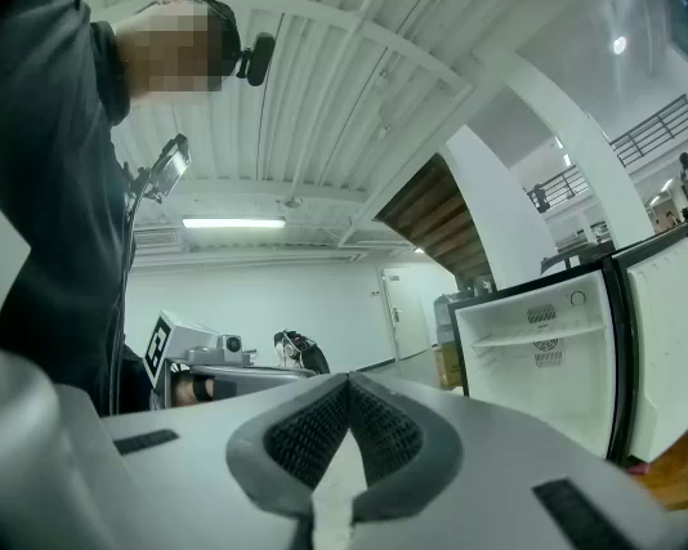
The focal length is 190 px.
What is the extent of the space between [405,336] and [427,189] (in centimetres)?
286.7

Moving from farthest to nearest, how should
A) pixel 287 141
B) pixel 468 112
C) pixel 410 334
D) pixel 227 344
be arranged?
pixel 410 334, pixel 287 141, pixel 468 112, pixel 227 344

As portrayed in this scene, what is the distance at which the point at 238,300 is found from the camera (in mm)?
3058

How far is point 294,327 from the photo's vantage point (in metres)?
3.24

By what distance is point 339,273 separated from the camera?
3.80 meters

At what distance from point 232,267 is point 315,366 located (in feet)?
7.43

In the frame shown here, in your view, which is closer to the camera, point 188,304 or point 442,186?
point 442,186

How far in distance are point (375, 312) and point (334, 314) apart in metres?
0.86

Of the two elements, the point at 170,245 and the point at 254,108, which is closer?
the point at 254,108

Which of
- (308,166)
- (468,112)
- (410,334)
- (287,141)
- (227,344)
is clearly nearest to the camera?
(227,344)

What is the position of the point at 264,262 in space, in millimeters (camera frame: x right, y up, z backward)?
(-1413, 233, -3344)

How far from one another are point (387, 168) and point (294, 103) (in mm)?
1173

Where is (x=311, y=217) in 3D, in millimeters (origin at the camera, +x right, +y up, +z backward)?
(-492, 868, -2836)

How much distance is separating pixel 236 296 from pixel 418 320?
363.4 cm

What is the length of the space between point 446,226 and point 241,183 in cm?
275.8

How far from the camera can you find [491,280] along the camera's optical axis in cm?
131.2

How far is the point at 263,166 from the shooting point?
1824 mm

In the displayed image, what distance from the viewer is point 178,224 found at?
2140 mm

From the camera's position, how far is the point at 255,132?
4.719 ft

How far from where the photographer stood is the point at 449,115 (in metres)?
1.25

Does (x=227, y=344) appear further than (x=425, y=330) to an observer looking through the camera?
No

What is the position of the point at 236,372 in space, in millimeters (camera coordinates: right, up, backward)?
(-83, -75, -130)

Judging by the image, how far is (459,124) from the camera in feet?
4.34
